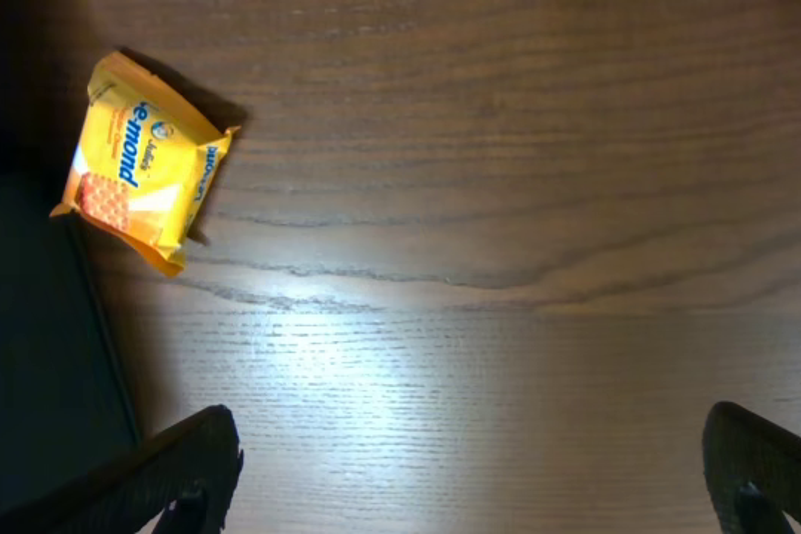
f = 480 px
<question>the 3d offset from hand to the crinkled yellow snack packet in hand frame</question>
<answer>13.2 cm to the left, 3.2 cm up and 13.0 cm forward to get there.</answer>
